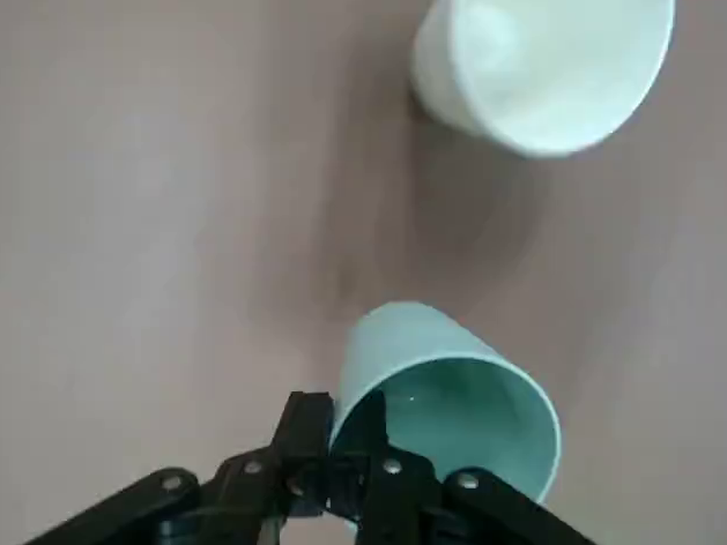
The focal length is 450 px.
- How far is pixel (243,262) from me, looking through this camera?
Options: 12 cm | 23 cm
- 23 cm
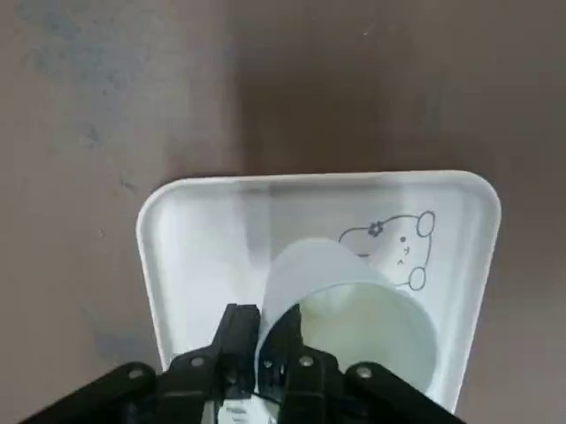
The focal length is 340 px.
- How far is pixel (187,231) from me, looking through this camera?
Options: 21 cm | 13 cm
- 21 cm
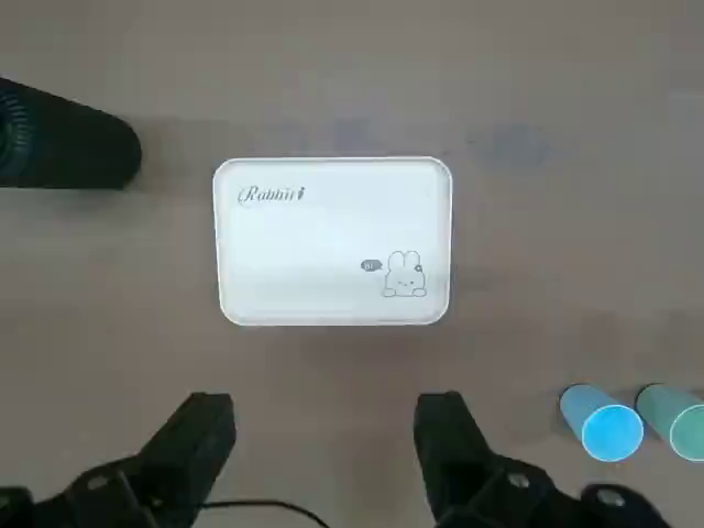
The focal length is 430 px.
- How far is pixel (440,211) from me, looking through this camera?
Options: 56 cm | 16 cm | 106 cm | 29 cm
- 56 cm
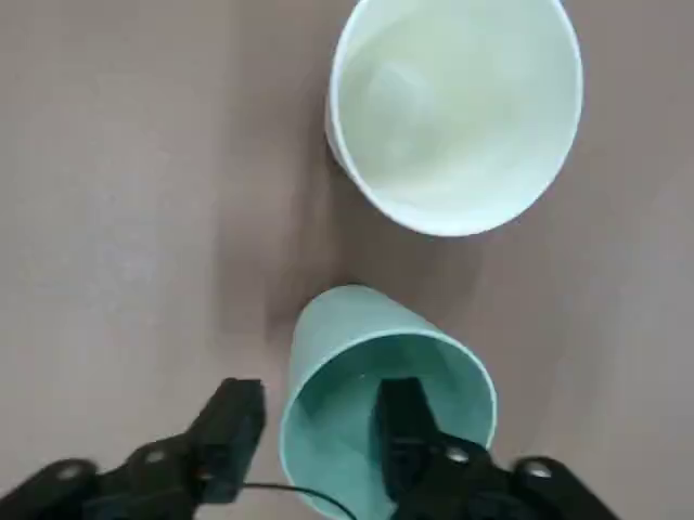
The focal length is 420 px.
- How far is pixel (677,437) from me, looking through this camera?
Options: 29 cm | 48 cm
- 29 cm
